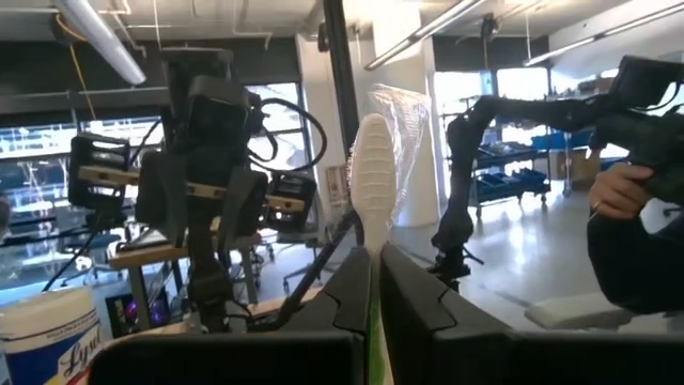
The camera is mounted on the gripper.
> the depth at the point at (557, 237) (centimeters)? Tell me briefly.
The depth of the point at (557, 237) is 378.6 centimeters.
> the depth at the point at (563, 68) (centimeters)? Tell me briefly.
The depth of the point at (563, 68) is 536.6 centimeters.
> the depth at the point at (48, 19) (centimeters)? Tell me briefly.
The depth of the point at (48, 19) is 355.9 centimeters.
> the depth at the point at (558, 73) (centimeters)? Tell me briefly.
The depth of the point at (558, 73) is 542.9 centimeters.
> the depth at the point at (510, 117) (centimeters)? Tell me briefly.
The depth of the point at (510, 117) is 68.3 centimeters.
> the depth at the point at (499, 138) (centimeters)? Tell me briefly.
The depth of the point at (499, 138) is 530.7 centimeters.
